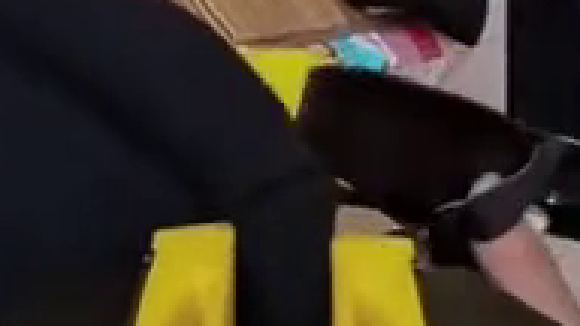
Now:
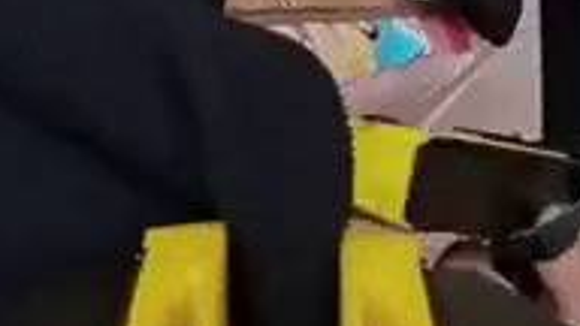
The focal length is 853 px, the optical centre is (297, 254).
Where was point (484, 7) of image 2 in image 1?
[445, 9]
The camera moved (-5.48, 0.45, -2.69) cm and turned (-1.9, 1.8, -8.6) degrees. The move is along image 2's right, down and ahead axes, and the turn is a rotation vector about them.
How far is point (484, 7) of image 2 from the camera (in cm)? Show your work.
Same point in image 1: (445, 9)
Lens distortion: too large to triangulate
Depth by eye ≈ 143.7 cm
